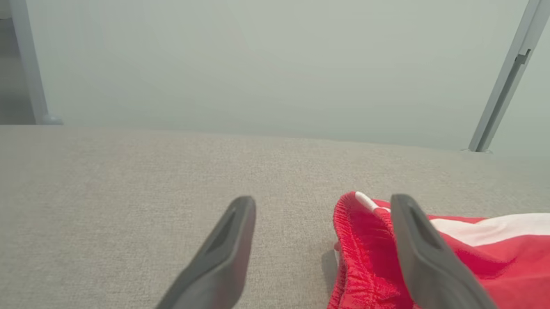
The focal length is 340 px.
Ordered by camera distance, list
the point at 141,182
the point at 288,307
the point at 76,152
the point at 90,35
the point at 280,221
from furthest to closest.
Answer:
1. the point at 90,35
2. the point at 76,152
3. the point at 141,182
4. the point at 280,221
5. the point at 288,307

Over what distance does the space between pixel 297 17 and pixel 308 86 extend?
0.452 ft

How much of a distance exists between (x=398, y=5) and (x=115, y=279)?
679mm

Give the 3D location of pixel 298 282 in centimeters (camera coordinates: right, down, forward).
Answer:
(1.7, 9.1, 23.5)

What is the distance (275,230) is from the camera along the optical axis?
281 mm

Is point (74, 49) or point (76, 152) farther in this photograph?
point (74, 49)

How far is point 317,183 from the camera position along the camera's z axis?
354 millimetres

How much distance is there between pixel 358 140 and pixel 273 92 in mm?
231

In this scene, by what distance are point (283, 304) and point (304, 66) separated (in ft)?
1.905

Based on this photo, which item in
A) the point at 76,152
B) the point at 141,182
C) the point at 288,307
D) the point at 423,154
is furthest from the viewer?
the point at 423,154

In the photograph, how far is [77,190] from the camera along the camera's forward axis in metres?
0.317

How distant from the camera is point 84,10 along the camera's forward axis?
0.665 metres

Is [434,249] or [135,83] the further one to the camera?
[135,83]

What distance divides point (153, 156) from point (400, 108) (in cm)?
58.5

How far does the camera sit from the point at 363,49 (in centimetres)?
71.1

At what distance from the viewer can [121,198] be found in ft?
1.013

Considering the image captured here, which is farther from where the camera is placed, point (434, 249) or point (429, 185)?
point (429, 185)

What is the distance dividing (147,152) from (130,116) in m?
0.406

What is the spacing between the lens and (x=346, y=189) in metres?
0.344

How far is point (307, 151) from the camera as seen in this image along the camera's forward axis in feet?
1.431

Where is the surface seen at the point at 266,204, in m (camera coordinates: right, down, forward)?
(-0.006, 0.046, 0.312)

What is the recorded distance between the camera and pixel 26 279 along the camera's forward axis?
0.229 meters

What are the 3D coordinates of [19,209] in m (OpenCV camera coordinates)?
(-0.198, 0.043, 0.290)
